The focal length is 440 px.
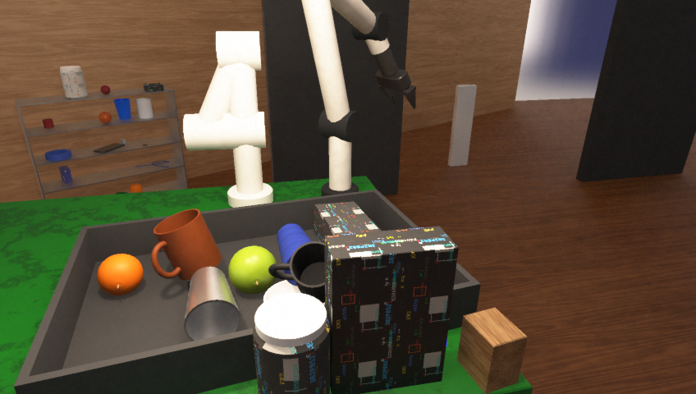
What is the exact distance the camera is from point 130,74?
2.57 m

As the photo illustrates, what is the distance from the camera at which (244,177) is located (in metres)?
1.06

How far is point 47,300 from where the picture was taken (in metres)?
0.74

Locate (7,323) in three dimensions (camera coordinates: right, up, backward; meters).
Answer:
(-0.529, -0.197, -0.682)

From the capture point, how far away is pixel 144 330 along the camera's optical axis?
66.7 cm

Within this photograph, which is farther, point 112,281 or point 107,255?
point 107,255

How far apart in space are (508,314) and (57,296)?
1515mm

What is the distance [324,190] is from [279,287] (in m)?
0.41

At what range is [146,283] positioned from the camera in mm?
780

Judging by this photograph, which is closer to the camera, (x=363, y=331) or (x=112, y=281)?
(x=363, y=331)

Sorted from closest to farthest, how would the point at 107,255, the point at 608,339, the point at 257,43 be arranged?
the point at 107,255, the point at 257,43, the point at 608,339

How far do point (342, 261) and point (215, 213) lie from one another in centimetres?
48.6

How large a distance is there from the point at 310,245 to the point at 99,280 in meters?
0.37

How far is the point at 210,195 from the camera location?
1155mm

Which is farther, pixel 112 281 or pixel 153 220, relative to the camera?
pixel 153 220

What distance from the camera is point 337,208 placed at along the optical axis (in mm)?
923

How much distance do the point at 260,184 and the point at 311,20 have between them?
1.342 ft

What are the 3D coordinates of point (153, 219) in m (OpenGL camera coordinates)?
(-0.380, -0.044, -0.854)

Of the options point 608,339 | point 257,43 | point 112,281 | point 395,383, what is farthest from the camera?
point 608,339

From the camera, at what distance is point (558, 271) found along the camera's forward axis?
1.98m

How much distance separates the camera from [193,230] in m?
0.71

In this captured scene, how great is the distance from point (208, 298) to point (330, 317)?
198 mm

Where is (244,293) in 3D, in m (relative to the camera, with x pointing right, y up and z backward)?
(-0.179, -0.166, -0.757)
